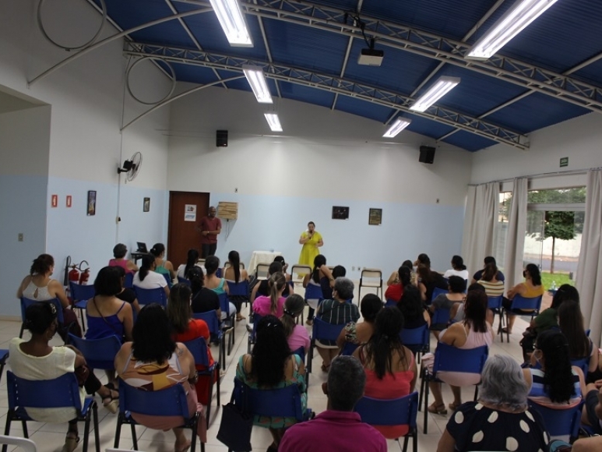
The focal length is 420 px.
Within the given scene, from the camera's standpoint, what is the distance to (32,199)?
18.8ft

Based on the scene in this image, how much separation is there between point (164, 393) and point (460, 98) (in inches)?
274

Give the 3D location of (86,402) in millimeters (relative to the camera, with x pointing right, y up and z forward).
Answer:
(-1324, -1090, 2569)

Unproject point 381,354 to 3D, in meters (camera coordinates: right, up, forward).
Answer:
(0.51, -0.81, 2.63)

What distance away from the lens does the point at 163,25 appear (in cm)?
700

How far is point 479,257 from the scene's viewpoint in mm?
9629

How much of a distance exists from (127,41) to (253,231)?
5086mm

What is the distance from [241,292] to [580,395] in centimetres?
401

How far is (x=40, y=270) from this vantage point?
13.2ft

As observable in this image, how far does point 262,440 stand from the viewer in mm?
3146

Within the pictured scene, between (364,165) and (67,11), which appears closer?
(67,11)

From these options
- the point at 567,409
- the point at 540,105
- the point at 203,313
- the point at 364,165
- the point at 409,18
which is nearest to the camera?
the point at 567,409

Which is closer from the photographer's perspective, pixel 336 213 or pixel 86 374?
pixel 86 374

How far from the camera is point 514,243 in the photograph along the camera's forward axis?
7.94m

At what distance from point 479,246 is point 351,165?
12.0 ft

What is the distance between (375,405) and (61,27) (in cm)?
632

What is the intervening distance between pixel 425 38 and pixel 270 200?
6.07 metres

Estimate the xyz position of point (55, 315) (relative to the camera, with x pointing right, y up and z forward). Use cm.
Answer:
(-147, -54, 250)

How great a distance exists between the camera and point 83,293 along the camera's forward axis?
15.9 ft

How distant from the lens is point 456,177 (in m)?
10.8

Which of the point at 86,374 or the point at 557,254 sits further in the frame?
the point at 557,254

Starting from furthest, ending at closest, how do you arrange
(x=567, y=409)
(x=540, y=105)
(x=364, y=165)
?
1. (x=364, y=165)
2. (x=540, y=105)
3. (x=567, y=409)

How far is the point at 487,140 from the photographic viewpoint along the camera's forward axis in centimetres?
943
